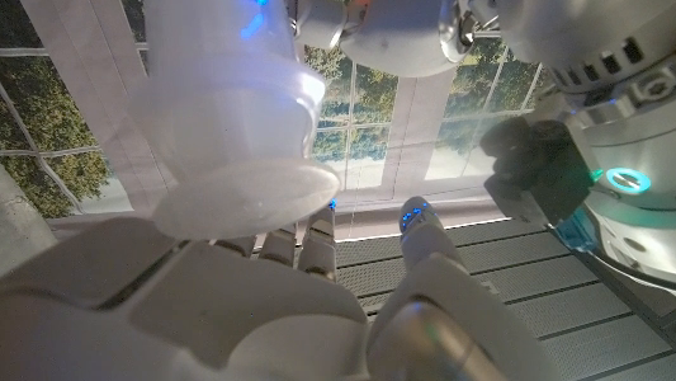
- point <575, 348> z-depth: 150.9 centimeters
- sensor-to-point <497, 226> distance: 209.3 centimeters
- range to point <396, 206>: 96.0 centimeters
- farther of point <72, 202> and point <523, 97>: Point <523, 97>
